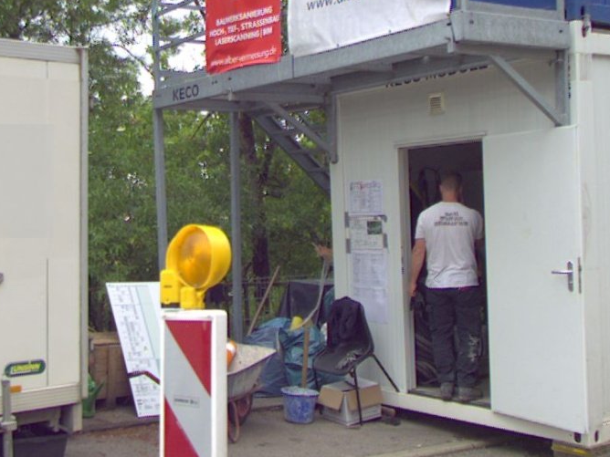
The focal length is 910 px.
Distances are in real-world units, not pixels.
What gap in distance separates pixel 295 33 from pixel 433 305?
2358 millimetres

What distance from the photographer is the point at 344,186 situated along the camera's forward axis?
8.32m

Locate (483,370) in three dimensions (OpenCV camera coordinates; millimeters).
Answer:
(1368, 1078, 7493)

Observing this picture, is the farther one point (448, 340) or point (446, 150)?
point (446, 150)

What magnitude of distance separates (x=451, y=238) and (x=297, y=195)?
6.91 metres

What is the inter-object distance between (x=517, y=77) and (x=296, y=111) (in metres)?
2.06

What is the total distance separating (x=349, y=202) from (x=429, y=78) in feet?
4.41

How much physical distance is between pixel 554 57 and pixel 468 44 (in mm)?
1098

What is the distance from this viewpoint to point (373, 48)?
6.36 meters

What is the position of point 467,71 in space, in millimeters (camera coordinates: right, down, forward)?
(1209, -1153, 7282)

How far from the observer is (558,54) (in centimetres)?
649

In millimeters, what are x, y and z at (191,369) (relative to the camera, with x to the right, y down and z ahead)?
(-848, 1021, 6744)

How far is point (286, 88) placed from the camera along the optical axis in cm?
795

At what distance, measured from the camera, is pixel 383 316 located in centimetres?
807

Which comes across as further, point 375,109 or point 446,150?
point 446,150

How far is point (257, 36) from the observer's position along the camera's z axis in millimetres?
7325

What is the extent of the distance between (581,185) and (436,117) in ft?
4.81

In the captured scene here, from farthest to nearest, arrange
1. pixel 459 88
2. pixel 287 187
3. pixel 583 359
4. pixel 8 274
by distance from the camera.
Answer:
pixel 287 187
pixel 459 88
pixel 583 359
pixel 8 274

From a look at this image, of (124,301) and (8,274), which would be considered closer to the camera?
(8,274)

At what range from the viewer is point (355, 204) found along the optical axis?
8.21 metres

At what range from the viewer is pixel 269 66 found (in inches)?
282

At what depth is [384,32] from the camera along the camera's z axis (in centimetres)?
630

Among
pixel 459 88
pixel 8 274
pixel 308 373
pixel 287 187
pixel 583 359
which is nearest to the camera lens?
pixel 8 274
